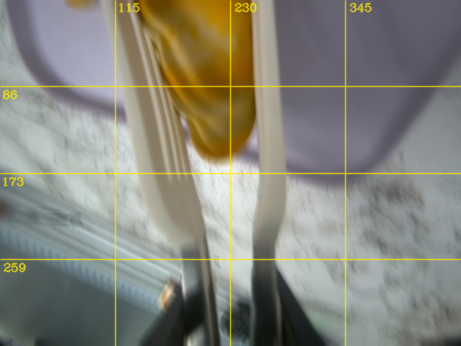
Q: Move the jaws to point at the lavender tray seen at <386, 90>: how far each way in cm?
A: right by 10.1 centimetres, then up by 7.2 centimetres
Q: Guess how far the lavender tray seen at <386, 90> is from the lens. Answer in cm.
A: about 12.6 centimetres
